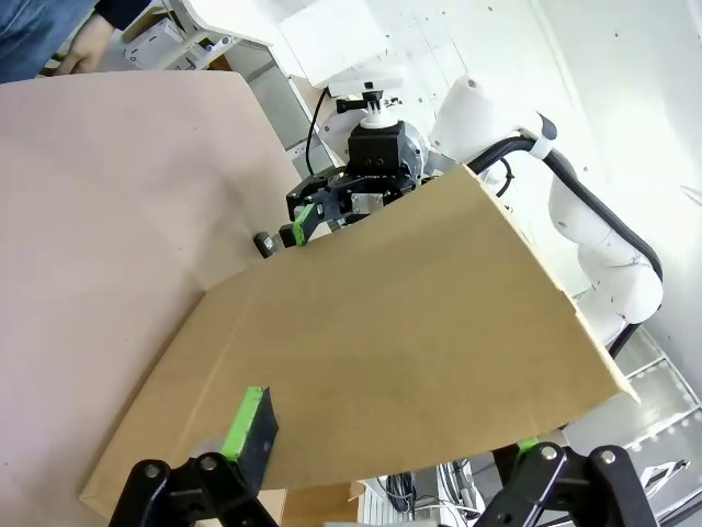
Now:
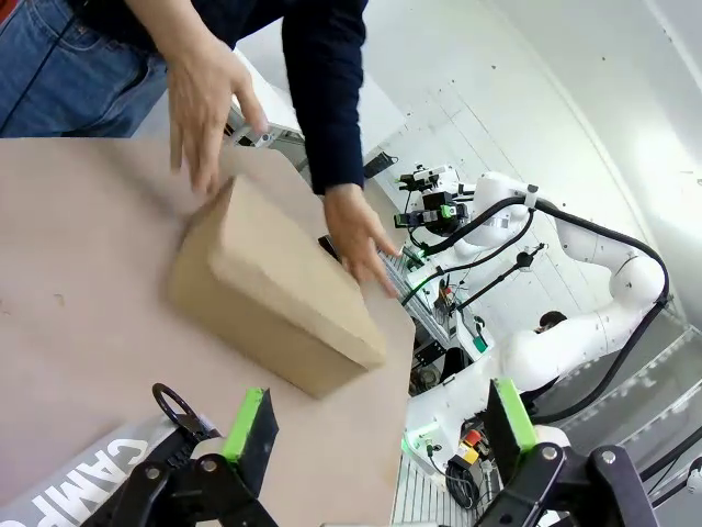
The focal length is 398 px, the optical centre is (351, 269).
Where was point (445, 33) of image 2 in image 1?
out of view
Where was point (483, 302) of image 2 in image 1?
hidden
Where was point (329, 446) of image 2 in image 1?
out of view
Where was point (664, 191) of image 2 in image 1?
[638, 179]
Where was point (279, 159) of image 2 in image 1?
[236, 87]
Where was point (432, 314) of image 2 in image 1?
hidden
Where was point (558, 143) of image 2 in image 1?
[539, 100]
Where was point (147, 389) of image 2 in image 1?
out of view
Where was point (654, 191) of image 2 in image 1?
[627, 175]
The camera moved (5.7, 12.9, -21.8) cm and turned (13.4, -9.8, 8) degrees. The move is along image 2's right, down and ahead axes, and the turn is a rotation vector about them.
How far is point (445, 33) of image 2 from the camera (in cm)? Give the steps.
Match in image 1: out of view, so can't triangulate
Depth: about 277.8 cm
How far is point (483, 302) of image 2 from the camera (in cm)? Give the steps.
Match in image 1: hidden, so can't triangulate
Depth: about 344.3 cm
